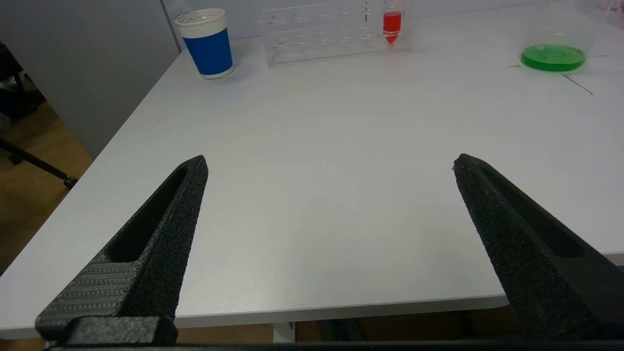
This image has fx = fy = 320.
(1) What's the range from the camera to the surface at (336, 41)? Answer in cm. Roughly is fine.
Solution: 56 centimeters
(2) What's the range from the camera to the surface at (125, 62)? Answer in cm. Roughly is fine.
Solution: 78 centimeters
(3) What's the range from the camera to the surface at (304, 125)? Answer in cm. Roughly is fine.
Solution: 39 centimeters
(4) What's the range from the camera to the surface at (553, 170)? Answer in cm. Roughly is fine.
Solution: 28 centimeters
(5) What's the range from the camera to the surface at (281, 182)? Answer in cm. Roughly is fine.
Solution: 32 centimeters
